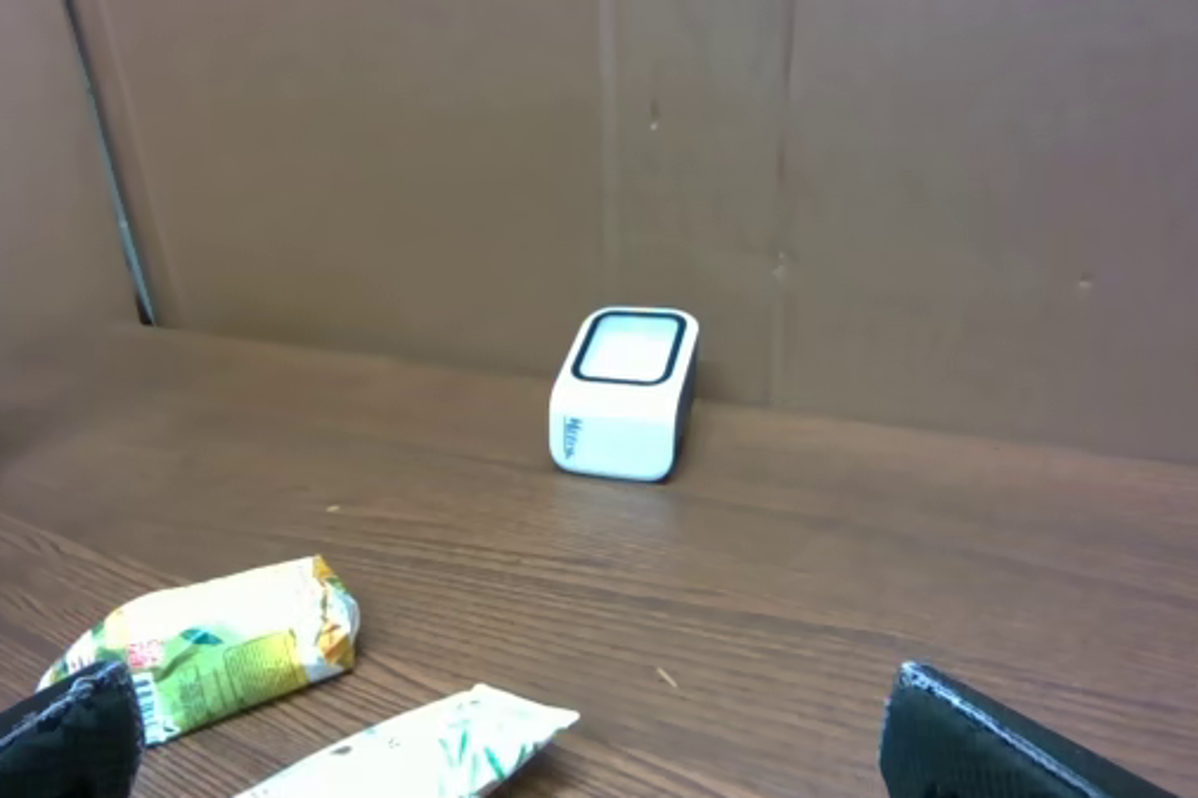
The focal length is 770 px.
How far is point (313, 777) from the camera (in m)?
0.274
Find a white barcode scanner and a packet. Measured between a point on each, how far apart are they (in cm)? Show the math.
White barcode scanner: at (621, 399), depth ≈ 52.0 cm
Packet: at (226, 640), depth ≈ 34.6 cm
Difference in the image plane ≈ 23.4 cm
Depth difference = 52.0 − 34.6 = 17.4 cm
Distance = √(difference in the image plane² + depth difference²) = √(23.4² + 17.4²) = 29.2 cm
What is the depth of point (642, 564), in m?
0.445
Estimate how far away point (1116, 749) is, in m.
0.305
